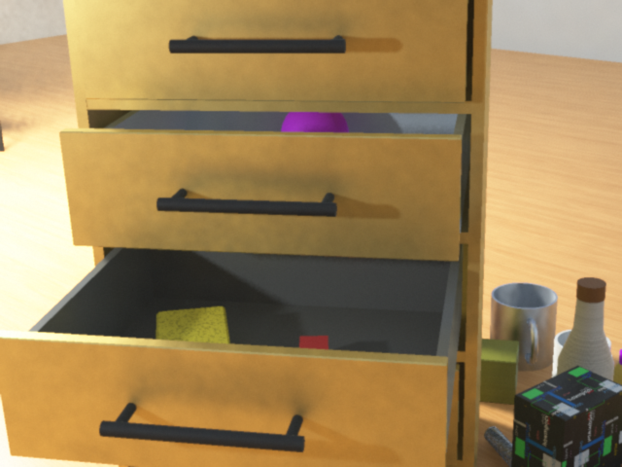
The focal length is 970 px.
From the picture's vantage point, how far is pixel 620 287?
5.171 feet

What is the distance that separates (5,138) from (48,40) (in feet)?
5.862

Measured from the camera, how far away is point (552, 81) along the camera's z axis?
3.118m

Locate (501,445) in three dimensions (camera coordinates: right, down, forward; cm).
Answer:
(22.1, 24.4, 111.5)

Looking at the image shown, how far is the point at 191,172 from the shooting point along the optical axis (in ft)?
2.568

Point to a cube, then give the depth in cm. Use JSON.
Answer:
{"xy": [499, 371], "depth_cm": 122.9}

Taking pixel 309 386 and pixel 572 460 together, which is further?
pixel 572 460

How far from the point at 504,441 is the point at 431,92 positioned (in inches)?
19.90

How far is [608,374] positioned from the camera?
1037 mm

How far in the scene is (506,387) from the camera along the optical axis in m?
1.234

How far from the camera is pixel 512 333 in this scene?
51.56 inches

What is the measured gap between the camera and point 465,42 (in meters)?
0.763

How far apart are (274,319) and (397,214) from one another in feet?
0.749

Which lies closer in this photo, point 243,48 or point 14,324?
point 243,48

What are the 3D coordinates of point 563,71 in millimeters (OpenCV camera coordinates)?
(852, -546, 3261)

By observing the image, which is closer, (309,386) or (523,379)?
(309,386)

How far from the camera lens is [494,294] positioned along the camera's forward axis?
135.0 cm

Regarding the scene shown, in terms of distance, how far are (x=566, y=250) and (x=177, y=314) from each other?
1.034 m
